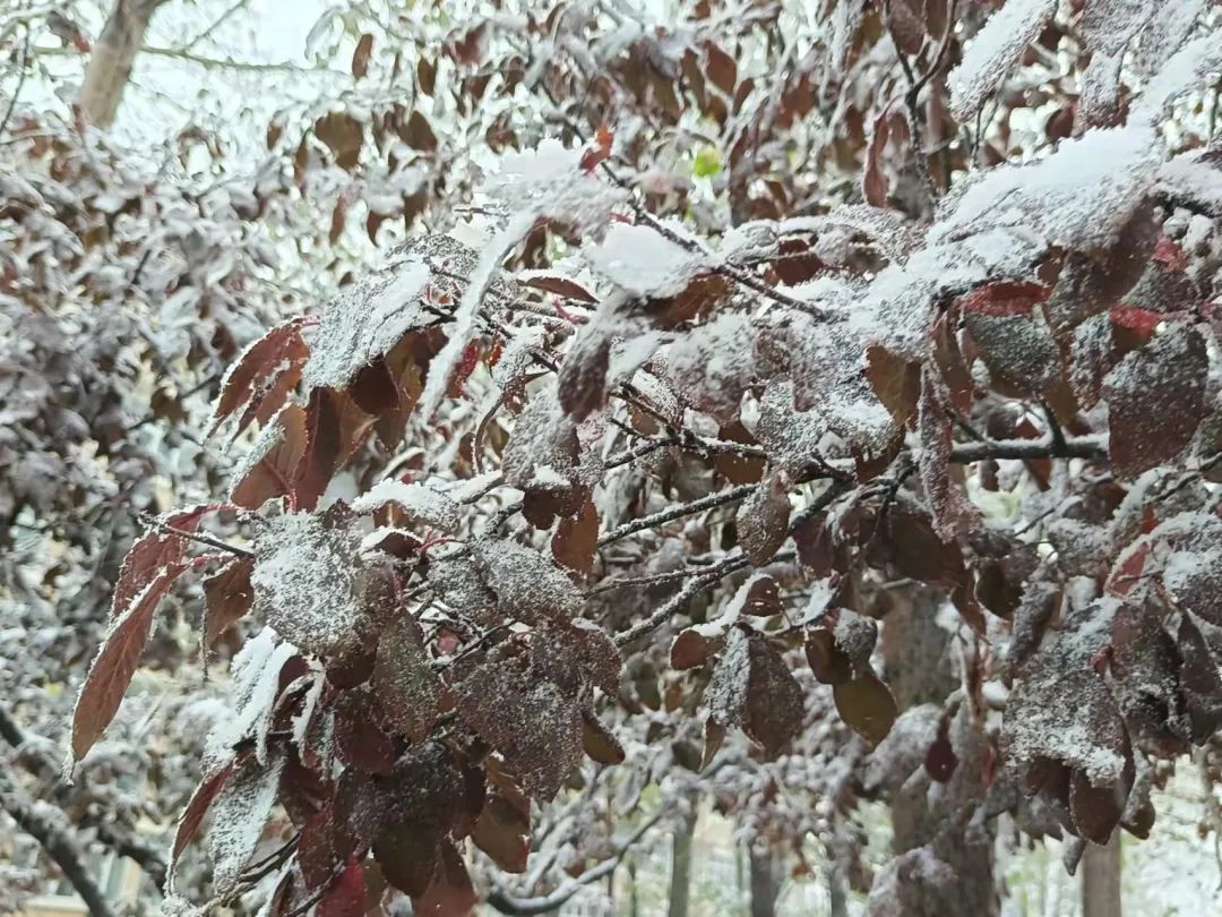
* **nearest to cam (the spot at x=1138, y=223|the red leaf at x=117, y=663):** spot at x=1138, y=223
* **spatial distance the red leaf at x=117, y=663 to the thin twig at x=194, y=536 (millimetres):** 45
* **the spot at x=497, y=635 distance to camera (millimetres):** 470
